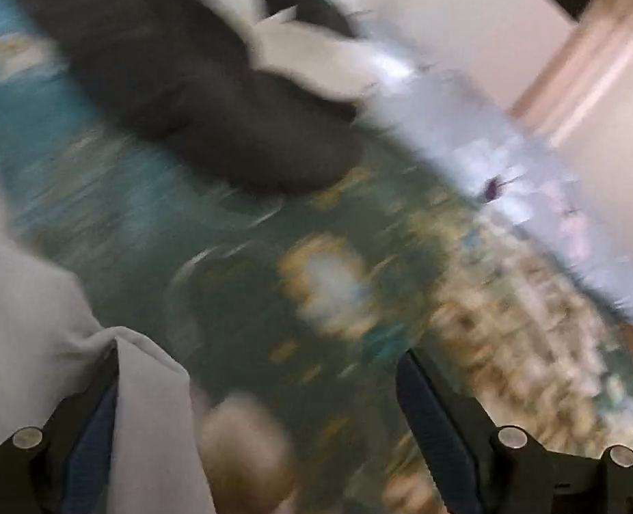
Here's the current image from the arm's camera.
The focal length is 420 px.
Taking the surface at column 177, row 184 as the reference, the surface at column 588, row 211 is farther away by 48 cm.
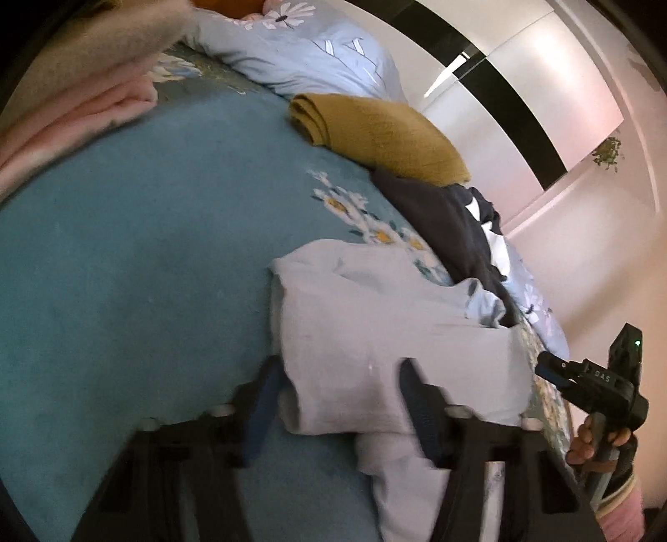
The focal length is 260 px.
Taking the surface at column 350, row 343 as the reference, the surface at column 548, row 265 is farther away by 179 cm.
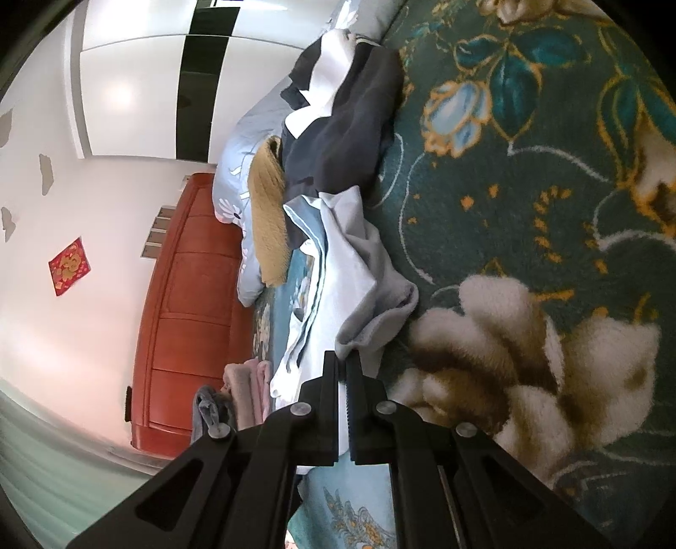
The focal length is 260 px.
Taking the surface at column 396, row 428 as the reference, the surface at column 189, row 341 is farther away by 102 cm.
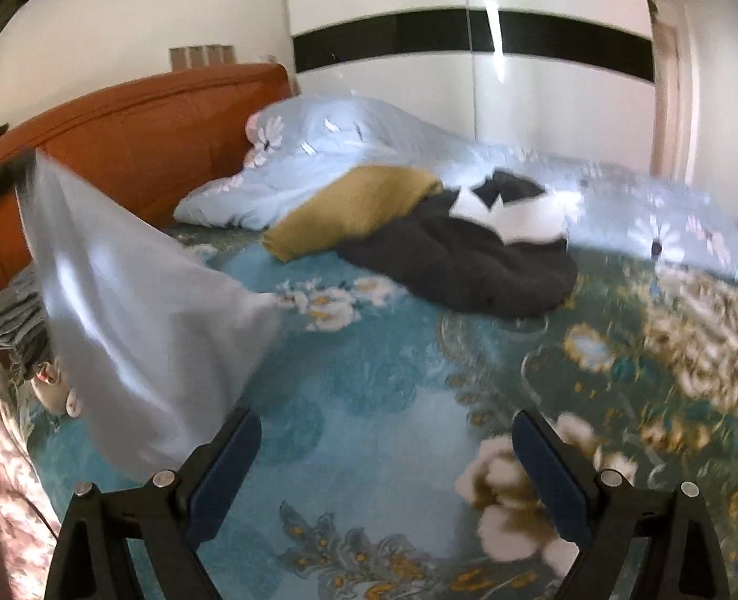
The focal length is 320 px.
Taking the surface at column 268, row 543 as the reference, the surface at column 618, row 376 is farther away by 8 cm.
